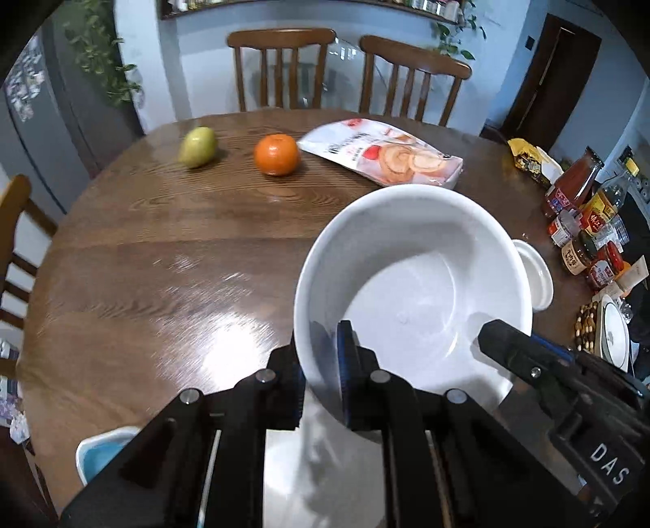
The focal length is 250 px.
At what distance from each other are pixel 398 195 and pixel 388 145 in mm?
240

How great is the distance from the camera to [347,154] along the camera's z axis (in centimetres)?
31.6

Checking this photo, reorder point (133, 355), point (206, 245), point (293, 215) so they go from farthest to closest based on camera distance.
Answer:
point (293, 215) > point (206, 245) > point (133, 355)

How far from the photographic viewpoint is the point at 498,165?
0.417 m

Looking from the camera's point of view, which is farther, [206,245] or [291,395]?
[206,245]

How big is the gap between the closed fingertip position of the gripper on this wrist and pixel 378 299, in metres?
0.034

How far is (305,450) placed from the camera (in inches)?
6.49

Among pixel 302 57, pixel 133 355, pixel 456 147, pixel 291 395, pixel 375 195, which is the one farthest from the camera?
pixel 302 57

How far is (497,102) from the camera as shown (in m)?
2.021

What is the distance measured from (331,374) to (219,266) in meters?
0.195

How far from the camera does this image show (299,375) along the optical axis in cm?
8.2

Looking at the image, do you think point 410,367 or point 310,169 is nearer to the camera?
point 410,367

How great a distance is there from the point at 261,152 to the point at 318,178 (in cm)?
8.5

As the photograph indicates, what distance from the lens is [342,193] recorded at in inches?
12.32

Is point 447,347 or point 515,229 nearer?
point 447,347

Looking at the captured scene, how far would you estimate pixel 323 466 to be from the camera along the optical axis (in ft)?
0.520

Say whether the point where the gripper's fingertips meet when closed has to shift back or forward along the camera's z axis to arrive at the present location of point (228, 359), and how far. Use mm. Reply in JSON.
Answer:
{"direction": "forward", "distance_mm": 69}

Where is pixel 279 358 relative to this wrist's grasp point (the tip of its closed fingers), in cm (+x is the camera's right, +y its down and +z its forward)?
(-1.8, 0.1, -4.0)

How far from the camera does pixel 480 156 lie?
0.423 meters

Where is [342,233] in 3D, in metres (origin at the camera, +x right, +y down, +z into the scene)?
(0.007, -0.014, 0.110)

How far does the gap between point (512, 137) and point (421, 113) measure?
2.891 m

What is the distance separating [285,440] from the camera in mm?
168

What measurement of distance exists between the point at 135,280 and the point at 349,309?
253 mm

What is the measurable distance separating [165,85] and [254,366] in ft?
4.245

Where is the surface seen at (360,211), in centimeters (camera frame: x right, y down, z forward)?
(1.5, -2.4, 10.9)

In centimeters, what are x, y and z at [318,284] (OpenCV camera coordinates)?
(-0.3, 0.8, 10.5)

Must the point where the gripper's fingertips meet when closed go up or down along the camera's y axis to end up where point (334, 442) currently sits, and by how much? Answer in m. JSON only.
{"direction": "down", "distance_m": 0.112}
